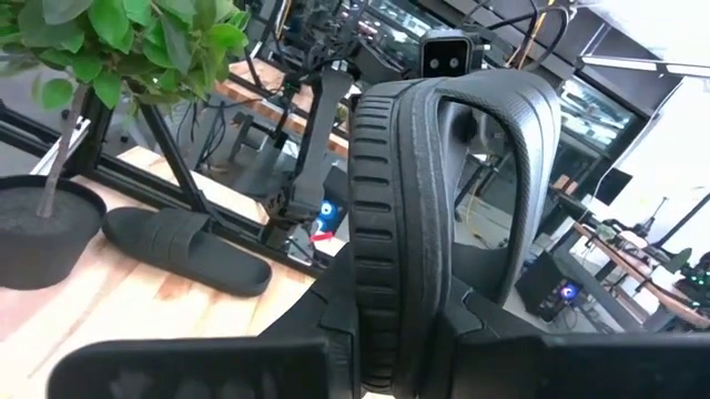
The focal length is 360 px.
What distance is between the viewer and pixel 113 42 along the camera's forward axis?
26.4cm

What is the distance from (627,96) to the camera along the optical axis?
4043mm

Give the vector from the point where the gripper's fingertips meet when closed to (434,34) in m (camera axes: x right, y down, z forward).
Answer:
(0.067, -0.172, 0.232)

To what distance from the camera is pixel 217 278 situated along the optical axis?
0.56 meters

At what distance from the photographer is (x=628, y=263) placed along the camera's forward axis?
2938 mm

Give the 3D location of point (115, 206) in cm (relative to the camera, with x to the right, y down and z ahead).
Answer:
(-40.1, 1.7, 60.8)

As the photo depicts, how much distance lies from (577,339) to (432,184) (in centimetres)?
4.7

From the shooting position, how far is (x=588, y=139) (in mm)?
4278

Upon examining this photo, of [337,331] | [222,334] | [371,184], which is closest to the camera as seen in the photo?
[337,331]

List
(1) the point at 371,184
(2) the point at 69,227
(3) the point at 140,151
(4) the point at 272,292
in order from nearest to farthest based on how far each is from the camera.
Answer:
(1) the point at 371,184 < (2) the point at 69,227 < (4) the point at 272,292 < (3) the point at 140,151

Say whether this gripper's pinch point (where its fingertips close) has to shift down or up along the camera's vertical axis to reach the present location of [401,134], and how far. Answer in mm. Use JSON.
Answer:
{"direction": "up", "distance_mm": 33}

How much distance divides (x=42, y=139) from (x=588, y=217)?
424.1 cm

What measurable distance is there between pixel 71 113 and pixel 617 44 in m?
5.00

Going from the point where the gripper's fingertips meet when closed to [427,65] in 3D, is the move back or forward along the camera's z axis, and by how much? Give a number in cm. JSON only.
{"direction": "forward", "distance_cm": 24.3}

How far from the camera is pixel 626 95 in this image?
4.04 meters

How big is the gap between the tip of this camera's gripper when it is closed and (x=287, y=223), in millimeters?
593

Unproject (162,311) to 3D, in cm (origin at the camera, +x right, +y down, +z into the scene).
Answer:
(-25.7, 15.6, 48.6)

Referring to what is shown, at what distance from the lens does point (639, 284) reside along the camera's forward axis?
277.4 centimetres

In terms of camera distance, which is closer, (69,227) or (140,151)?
(69,227)

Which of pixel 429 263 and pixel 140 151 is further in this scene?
pixel 140 151

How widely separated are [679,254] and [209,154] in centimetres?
349.0

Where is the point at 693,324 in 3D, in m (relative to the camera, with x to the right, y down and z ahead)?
(2.436, 0.910, 2.557)

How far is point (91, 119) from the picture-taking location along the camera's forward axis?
0.59m

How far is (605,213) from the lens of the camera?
364.9 centimetres

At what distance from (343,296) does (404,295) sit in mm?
13
